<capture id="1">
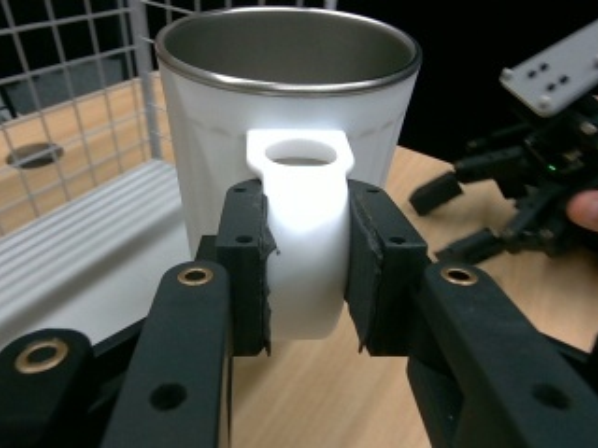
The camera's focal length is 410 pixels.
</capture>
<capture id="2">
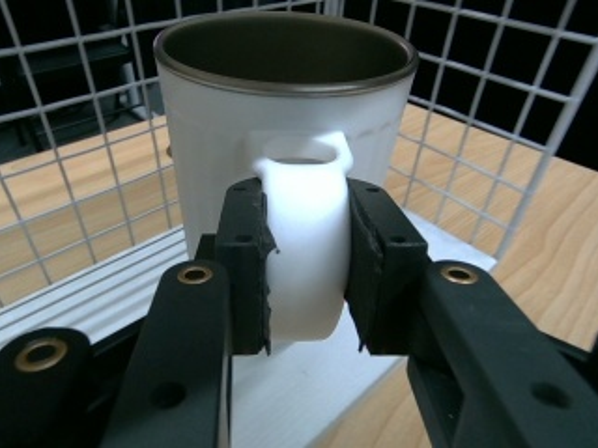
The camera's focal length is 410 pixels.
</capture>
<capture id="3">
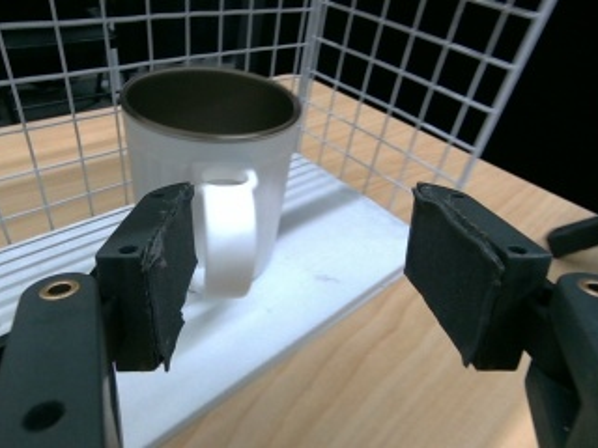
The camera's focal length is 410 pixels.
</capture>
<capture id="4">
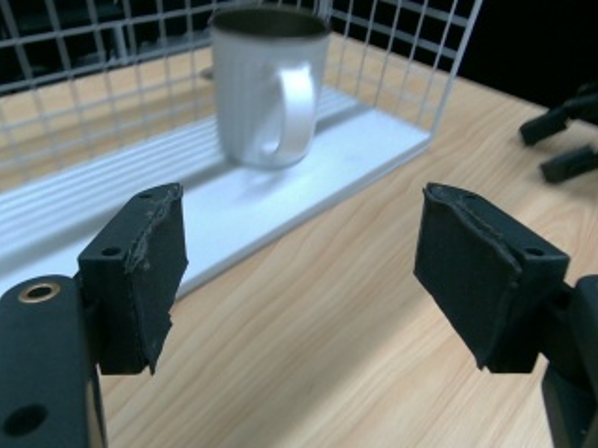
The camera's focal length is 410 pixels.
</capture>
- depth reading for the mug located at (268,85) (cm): 27.2
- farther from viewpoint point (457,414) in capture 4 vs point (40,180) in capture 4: point (40,180) in capture 4
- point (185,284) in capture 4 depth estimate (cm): 23.9
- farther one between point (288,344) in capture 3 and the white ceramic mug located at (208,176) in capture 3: point (288,344) in capture 3
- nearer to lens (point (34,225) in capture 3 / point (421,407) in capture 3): point (421,407) in capture 3
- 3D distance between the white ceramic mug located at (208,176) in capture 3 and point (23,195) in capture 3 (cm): 20.6
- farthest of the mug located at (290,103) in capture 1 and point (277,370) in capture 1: point (277,370) in capture 1
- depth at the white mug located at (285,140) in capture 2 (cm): 10.1
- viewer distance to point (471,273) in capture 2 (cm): 7.6
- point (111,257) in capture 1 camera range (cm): 25.6
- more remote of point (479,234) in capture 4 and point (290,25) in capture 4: point (290,25) in capture 4
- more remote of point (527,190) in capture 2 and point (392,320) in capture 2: point (527,190) in capture 2
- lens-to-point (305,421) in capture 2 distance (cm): 16.8
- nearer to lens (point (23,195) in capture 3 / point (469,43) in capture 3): point (23,195) in capture 3
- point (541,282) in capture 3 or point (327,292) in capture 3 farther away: point (327,292) in capture 3
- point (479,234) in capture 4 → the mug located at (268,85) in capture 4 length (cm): 21.7
